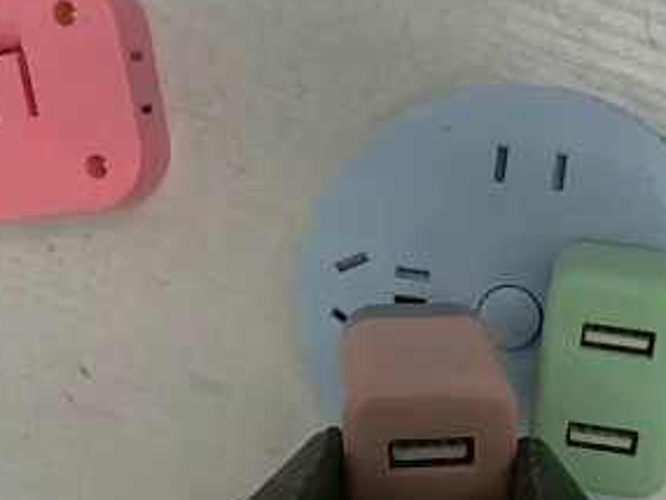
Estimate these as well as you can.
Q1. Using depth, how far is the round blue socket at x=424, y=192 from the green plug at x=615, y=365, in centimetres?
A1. approximately 6.6 cm

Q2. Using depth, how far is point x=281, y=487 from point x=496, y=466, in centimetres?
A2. approximately 3.2 cm

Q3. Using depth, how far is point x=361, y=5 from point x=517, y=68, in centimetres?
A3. approximately 4.1 cm

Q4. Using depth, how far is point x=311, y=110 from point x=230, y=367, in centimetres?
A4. approximately 7.2 cm

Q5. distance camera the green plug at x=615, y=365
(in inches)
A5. approximately 6.0 in

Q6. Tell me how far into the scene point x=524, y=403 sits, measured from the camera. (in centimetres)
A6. approximately 19.9 cm

